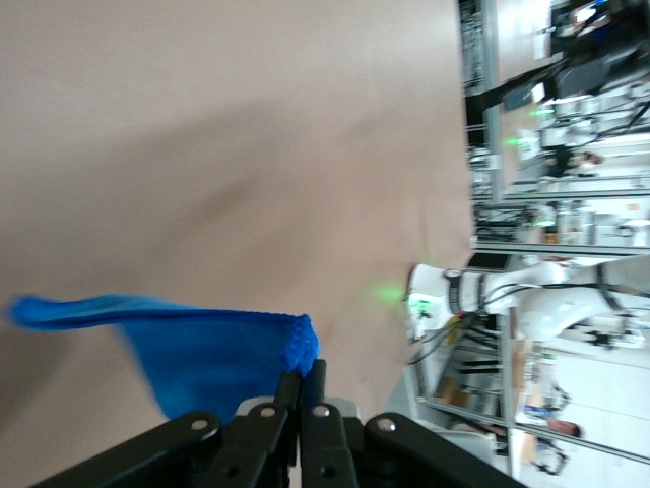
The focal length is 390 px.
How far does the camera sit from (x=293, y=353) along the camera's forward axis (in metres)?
0.154

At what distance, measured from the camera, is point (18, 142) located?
1.193ft

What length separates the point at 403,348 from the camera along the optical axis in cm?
114.0

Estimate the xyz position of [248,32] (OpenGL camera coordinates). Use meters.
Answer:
(-0.121, 0.329, -0.594)

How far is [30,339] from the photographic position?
37.7 cm

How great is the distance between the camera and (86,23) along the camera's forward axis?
1.338ft

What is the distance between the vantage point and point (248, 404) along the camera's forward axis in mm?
131

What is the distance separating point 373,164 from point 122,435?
732 mm

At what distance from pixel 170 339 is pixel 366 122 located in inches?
31.14

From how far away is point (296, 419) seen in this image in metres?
0.123

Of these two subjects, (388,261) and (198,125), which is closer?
(198,125)

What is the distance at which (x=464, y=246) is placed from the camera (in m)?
1.626

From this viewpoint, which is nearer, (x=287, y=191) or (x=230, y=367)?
(x=230, y=367)

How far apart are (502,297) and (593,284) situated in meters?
0.235

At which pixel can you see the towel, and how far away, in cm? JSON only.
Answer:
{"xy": [204, 341], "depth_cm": 20.8}

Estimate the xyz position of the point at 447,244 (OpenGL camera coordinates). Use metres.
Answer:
(0.437, 0.014, -1.442)

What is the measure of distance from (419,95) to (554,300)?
0.686 metres

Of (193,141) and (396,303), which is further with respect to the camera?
(396,303)
